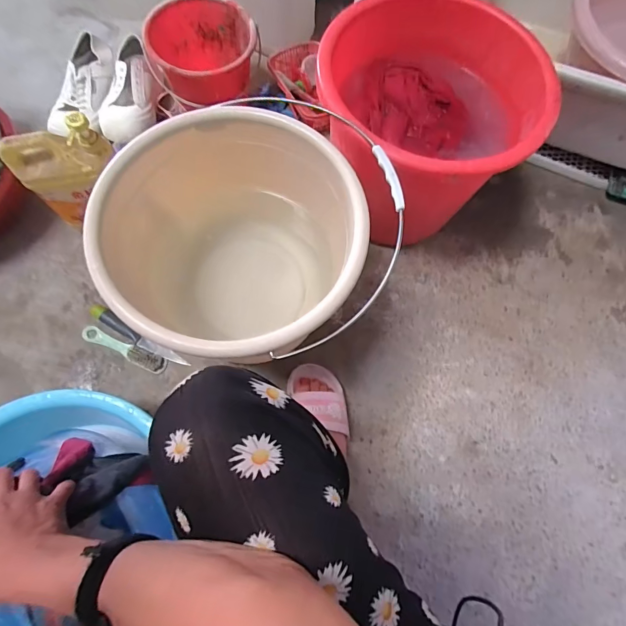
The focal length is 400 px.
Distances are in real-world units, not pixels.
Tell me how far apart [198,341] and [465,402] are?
509 millimetres

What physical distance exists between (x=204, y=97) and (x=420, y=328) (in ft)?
2.00

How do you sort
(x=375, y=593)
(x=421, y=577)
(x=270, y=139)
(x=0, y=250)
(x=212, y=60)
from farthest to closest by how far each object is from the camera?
1. (x=212, y=60)
2. (x=0, y=250)
3. (x=421, y=577)
4. (x=270, y=139)
5. (x=375, y=593)

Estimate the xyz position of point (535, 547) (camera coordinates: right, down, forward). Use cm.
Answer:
(36.8, 38.7, 65.2)

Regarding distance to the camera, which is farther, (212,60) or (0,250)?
(212,60)

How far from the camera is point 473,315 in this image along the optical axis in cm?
76.5

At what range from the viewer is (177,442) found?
26.2 centimetres

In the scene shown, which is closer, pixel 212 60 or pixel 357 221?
pixel 357 221

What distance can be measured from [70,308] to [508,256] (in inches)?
33.64

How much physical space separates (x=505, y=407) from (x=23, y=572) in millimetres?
703

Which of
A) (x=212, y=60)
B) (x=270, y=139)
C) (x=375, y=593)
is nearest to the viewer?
(x=375, y=593)

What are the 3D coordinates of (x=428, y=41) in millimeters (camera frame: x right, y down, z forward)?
(190, -445, 646)

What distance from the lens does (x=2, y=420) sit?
0.55m

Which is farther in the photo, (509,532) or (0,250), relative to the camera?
(0,250)

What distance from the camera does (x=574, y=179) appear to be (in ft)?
2.87

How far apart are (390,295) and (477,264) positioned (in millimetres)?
196

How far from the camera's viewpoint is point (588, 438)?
70.4 cm

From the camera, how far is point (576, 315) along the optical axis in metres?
0.78

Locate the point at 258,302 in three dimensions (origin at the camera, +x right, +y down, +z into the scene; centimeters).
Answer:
(-10.0, -2.0, 72.3)

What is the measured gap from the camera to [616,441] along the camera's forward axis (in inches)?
27.60

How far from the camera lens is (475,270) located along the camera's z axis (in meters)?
0.79

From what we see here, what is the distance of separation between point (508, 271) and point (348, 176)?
1.541 ft

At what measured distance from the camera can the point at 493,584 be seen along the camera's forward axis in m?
0.64
